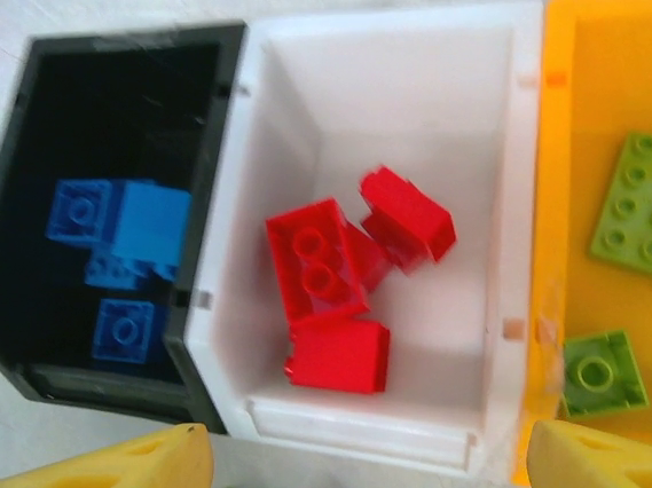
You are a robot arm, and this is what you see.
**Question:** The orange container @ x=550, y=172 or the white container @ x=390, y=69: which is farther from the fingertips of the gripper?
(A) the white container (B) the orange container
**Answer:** (A) the white container

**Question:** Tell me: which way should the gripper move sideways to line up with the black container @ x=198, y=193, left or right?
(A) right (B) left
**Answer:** (B) left

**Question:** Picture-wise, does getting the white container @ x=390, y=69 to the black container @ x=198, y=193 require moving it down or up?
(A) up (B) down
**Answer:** (B) down

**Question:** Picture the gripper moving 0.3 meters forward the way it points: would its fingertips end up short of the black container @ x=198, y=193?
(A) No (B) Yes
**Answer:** (A) No

